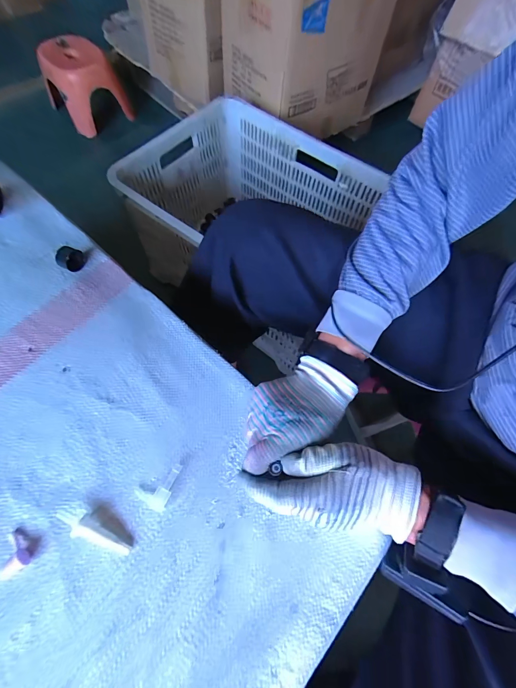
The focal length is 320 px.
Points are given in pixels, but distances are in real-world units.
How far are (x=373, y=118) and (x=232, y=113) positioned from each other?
2.547ft

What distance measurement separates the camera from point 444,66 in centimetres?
109.1

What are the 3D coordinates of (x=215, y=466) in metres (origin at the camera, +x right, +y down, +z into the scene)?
(-0.046, 0.133, 0.342)

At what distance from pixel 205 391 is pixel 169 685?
0.259 metres

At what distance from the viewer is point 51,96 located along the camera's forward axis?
1.316 metres

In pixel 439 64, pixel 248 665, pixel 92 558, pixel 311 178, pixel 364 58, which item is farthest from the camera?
pixel 439 64

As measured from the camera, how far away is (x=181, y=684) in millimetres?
269

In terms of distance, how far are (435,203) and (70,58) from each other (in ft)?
5.653

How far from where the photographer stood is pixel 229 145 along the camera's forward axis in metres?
0.949

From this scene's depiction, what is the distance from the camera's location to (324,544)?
31.7 cm

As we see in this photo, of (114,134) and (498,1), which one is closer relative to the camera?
(498,1)

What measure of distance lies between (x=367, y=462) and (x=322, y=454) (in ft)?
0.130

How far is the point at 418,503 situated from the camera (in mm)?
273

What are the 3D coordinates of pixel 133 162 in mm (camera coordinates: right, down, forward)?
(-289, -418, 728)

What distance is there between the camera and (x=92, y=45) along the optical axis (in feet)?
4.237

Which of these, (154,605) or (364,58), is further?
(364,58)

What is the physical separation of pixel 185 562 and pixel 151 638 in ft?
0.202

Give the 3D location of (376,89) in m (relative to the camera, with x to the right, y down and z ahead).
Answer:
(0.464, -0.992, 1.229)

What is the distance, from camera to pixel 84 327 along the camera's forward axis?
40.9 cm

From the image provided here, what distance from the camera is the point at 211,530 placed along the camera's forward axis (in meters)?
0.317

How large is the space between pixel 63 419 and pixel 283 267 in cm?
31.6

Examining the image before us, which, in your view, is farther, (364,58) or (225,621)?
(364,58)

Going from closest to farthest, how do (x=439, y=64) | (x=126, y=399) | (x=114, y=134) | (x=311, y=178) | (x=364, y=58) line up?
(x=126, y=399)
(x=311, y=178)
(x=364, y=58)
(x=439, y=64)
(x=114, y=134)
